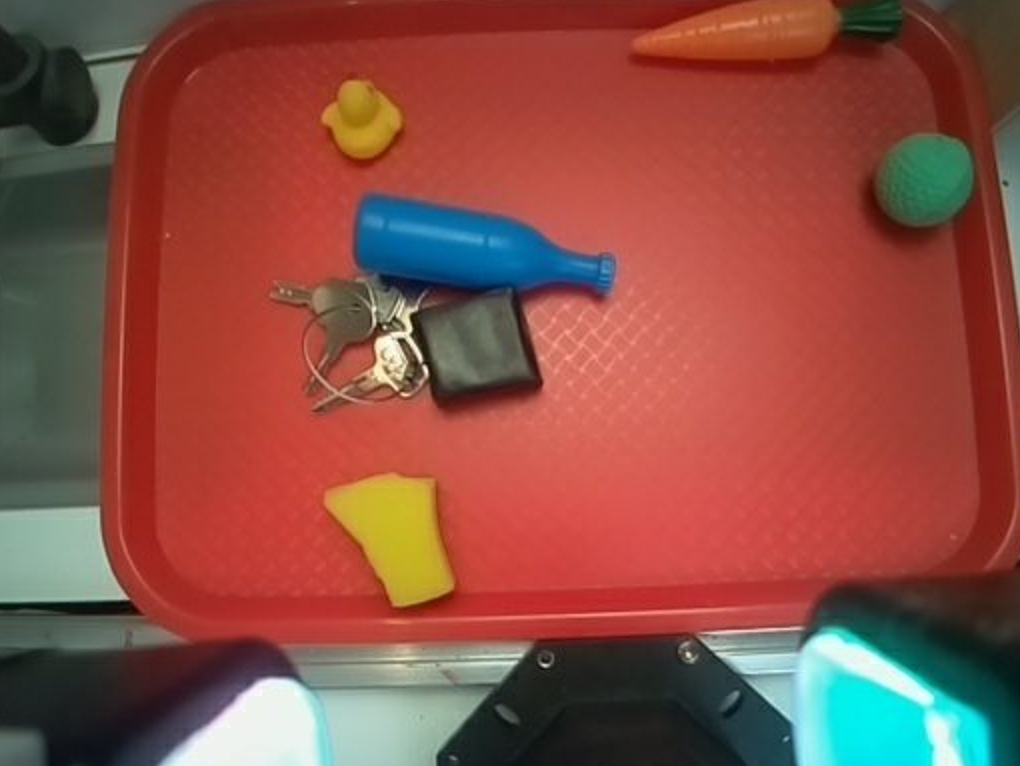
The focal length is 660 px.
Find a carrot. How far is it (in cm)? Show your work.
Location: (791, 25)
Opposite edges: (652, 30), (898, 22)
Span in the image = √((898 − 652)² + (30 − 22)²) = 246 px
Actual span ≈ 11.9 cm
Depth = focal length × actual span / span in the image = 660 × 11.9 / 246 = 31.9 cm
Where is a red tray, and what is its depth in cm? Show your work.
Location: (783, 415)
Opposite edges: (109, 324), (1011, 290)
Span in the image = √((1011 − 109)² + (324 − 290)²) = 903 px
Actual span ≈ 42.0 cm
Depth = focal length × actual span / span in the image = 660 × 42.0 / 903 = 30.7 cm
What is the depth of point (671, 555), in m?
0.300
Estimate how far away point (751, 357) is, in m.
0.309
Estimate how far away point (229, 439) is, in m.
0.305
